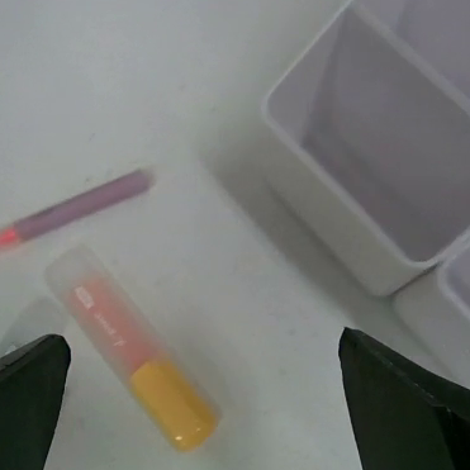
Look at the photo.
Next: overall length of the orange-yellow highlighter seen at [104, 312]. (in cm) -> about 12.0 cm
I'm about to grab the orange-yellow highlighter seen at [104, 312]. How wide is it? (in cm) -> about 2.6 cm
